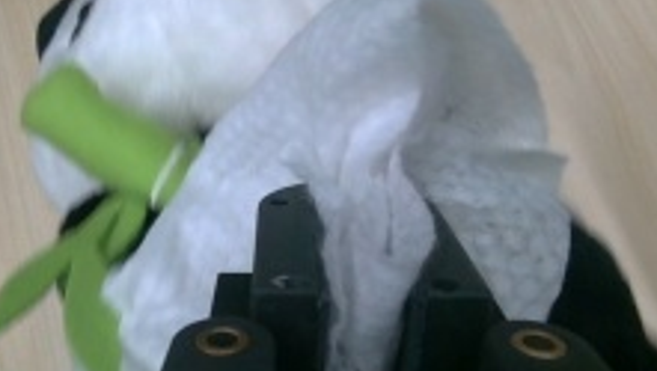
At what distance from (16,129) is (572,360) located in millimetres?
266

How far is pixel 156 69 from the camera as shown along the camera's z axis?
156 millimetres

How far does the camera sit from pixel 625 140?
25.5 cm

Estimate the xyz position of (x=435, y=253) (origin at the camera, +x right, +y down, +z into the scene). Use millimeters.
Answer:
(14, 9, 88)

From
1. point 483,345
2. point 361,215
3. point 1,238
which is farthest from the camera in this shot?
point 1,238

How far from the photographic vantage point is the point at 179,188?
0.126m

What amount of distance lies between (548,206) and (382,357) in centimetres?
5.3

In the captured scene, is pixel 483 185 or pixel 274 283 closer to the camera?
pixel 274 283

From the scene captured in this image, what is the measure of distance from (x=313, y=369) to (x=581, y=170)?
0.663 ft

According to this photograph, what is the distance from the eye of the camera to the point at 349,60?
0.118 meters

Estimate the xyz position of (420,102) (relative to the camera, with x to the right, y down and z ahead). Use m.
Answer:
(0.016, -0.015, 0.115)

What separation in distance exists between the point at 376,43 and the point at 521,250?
0.045 m

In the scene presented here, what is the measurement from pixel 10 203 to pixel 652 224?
252 mm

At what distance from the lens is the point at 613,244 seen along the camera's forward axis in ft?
0.794

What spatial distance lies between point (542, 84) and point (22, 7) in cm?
23.7

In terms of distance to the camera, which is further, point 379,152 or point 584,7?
point 584,7

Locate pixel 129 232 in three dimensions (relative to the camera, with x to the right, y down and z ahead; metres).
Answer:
(-0.042, 0.010, 0.134)

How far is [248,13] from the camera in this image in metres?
0.161

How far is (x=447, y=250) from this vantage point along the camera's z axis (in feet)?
0.290

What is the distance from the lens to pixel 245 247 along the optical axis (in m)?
0.107

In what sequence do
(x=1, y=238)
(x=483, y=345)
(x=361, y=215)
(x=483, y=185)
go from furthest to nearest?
(x=1, y=238)
(x=483, y=185)
(x=361, y=215)
(x=483, y=345)

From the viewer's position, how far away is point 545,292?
11.0 cm

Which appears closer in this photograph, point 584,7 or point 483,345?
point 483,345
